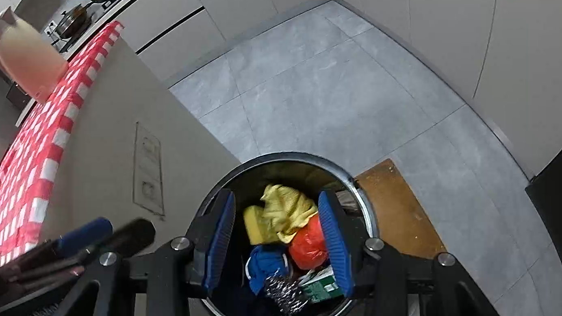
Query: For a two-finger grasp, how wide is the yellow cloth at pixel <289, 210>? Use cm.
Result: 8.0 cm.
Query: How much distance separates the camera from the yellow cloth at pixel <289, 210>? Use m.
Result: 0.359 m.
